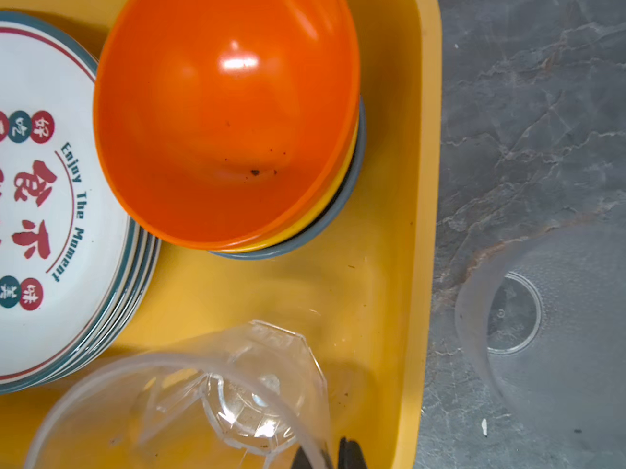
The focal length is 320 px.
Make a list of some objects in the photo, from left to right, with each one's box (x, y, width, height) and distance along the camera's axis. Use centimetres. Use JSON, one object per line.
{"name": "white plate", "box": [33, 228, 122, 158], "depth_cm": 17.2}
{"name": "white plate", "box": [37, 229, 123, 155], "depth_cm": 17.6}
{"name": "gray bowl", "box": [212, 100, 154, 160], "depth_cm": 15.3}

